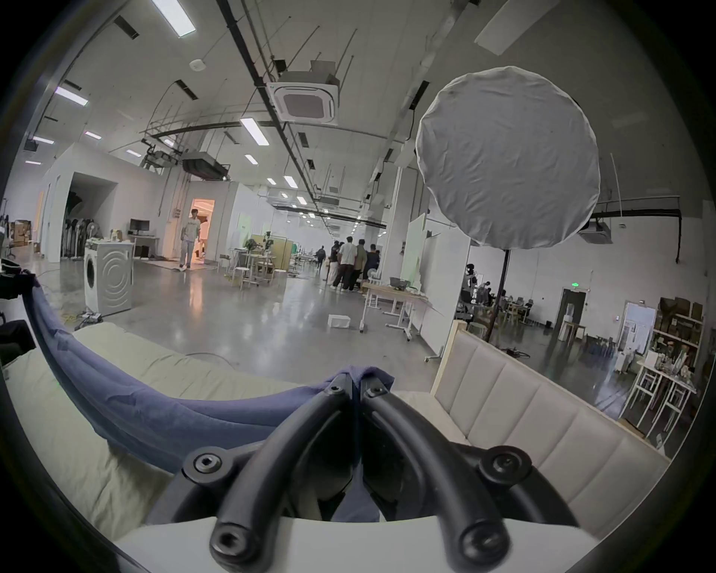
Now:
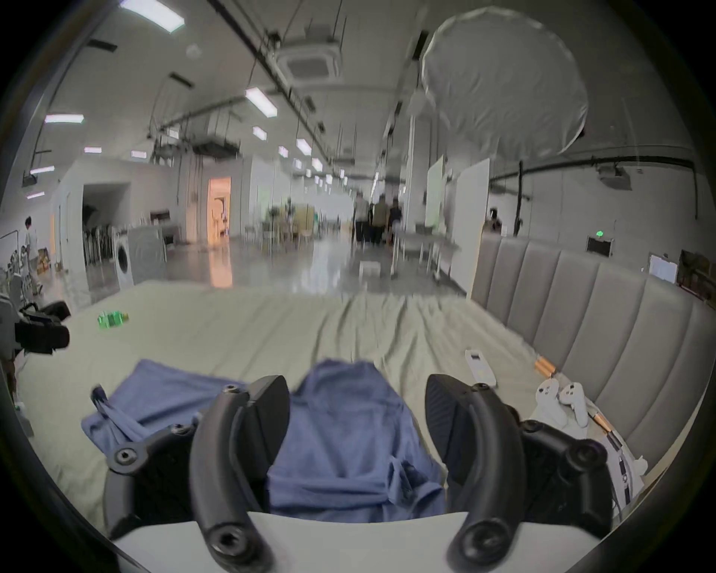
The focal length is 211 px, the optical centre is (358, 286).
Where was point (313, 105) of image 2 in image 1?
[306, 140]
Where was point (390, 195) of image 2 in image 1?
[369, 238]
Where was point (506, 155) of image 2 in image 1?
[496, 242]
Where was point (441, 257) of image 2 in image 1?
[414, 314]
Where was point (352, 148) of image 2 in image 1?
[339, 188]
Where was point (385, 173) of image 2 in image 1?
[367, 216]
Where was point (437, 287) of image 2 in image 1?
[407, 342]
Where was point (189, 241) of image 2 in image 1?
[164, 257]
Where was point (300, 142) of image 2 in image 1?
[287, 176]
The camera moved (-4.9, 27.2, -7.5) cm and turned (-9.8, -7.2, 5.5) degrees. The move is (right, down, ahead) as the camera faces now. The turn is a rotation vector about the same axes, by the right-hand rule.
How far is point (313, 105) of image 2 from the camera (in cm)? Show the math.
In image 1: (306, 140)
Lens distortion: too large to triangulate
Depth ≈ 531.9 cm
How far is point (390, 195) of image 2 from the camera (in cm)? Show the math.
In image 1: (369, 238)
Lens distortion: small
Corrected for the turn = (369, 238) rotated by (9.8, 7.2, -5.5) degrees = (390, 195)
Parallax in x = 390 − 390 = 0 px, too small to triangulate
Depth ≈ 697.2 cm
